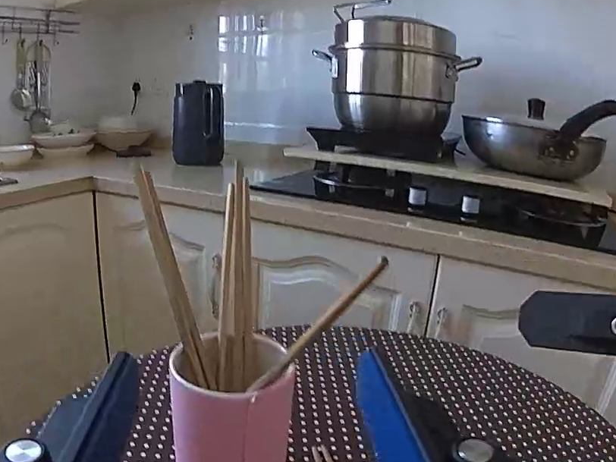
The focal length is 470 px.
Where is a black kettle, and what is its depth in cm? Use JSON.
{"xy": [199, 123], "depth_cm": 121.7}
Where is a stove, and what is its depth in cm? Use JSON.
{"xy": [455, 201], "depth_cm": 80.6}
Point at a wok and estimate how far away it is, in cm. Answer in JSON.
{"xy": [535, 144], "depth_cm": 69.4}
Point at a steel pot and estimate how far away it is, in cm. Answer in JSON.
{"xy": [394, 76], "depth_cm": 86.0}
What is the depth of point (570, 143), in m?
0.65
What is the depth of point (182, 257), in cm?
100.4
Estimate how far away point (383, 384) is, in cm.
10.1
